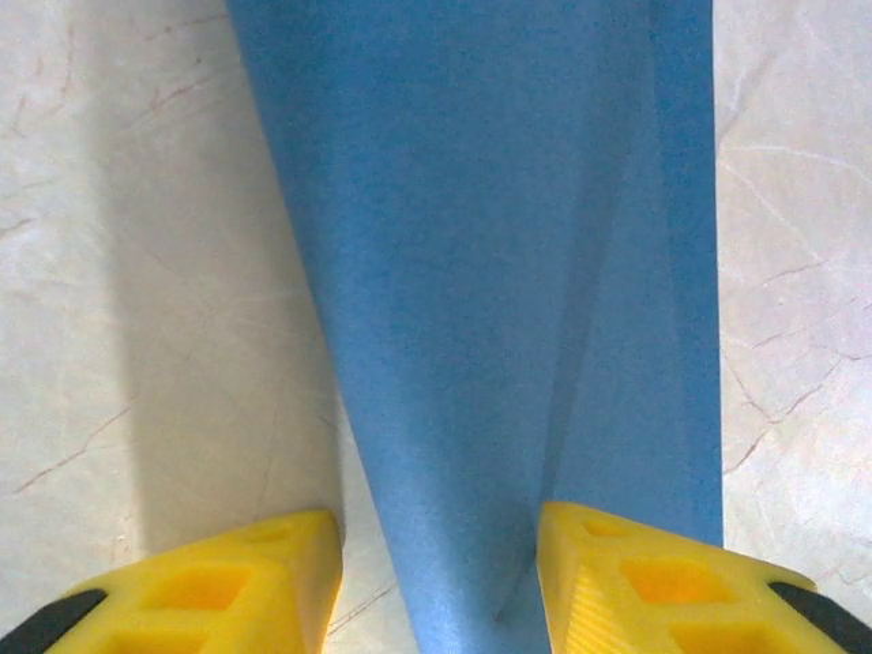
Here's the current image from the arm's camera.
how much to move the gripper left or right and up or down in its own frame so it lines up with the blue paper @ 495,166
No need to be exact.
right by 1 centimetre, up by 6 centimetres
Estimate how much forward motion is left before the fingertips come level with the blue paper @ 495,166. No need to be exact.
2 centimetres
